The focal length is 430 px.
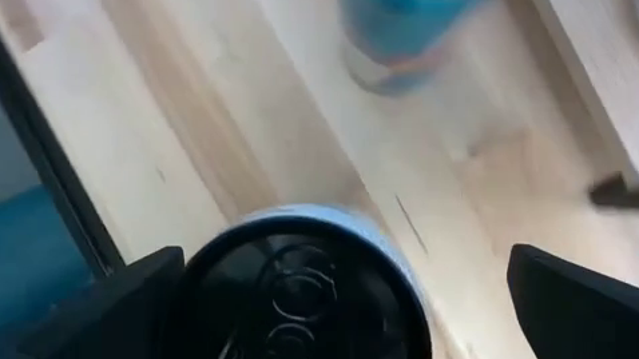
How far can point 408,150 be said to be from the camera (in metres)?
0.234

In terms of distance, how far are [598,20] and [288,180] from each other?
159 mm

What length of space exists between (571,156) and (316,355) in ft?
0.648

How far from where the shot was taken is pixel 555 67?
22.8 cm

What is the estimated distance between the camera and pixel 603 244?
225 millimetres

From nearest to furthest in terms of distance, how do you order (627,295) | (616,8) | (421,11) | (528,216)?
(627,295)
(421,11)
(616,8)
(528,216)

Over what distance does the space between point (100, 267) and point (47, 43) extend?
134mm

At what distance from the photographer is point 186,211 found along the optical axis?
242 mm

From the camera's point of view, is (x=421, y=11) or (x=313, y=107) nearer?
(x=421, y=11)

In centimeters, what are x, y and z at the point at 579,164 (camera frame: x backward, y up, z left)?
(-22.7, 0.8, -13.5)

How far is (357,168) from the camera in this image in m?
0.236

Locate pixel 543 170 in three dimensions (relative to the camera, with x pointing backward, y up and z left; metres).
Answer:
(-0.228, 0.005, -0.116)

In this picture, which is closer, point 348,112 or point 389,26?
point 389,26

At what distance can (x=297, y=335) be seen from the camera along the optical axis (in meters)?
0.088

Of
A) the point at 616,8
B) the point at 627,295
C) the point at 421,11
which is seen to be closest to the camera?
the point at 627,295

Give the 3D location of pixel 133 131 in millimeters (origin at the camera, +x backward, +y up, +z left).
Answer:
(-246, 27, 106)

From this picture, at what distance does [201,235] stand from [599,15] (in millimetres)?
217

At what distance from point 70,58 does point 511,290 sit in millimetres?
258

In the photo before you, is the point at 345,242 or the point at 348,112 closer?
the point at 345,242

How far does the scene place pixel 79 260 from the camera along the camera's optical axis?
0.244 metres

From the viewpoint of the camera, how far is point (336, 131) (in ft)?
0.778

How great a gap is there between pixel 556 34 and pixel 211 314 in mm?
187

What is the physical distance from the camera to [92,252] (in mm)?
244
